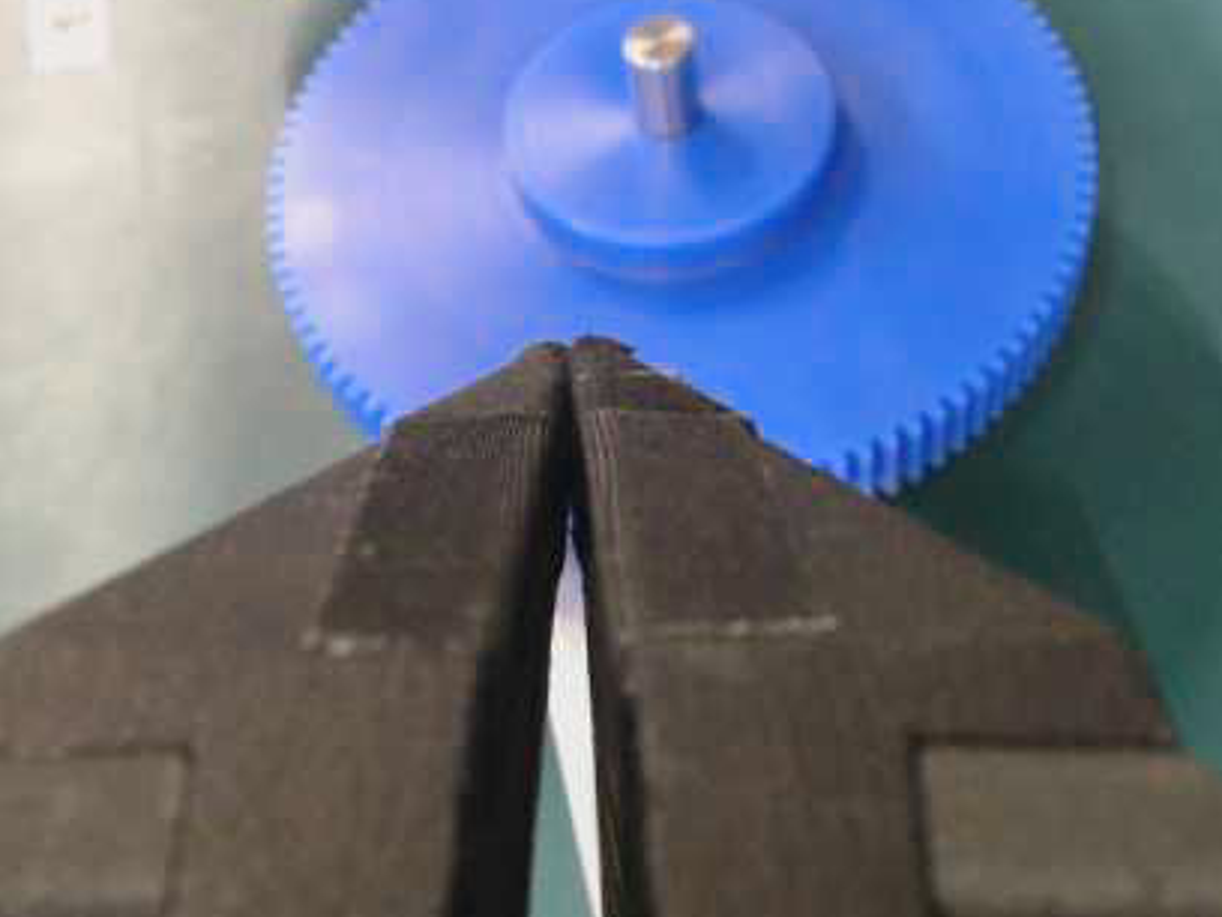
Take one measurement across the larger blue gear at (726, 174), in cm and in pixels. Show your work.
Physical span: about 14.7 cm
Edge pixels: (285, 125), (1091, 216)
Span in the image = sqrt((1091 - 285)^2 + (216 - 125)^2) = 811 px
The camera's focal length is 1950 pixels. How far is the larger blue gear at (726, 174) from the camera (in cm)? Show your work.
Depth = focal length * physical span / span in the image = 1950 * 14.7 / 811 = 35.3 cm
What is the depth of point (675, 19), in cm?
32.9
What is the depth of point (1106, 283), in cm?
38.3
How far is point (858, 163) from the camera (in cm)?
34.2
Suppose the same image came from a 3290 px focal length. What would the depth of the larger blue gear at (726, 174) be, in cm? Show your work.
Depth = focal length * physical span / span in the image = 3290 * 14.7 / 811 = 59.6 cm
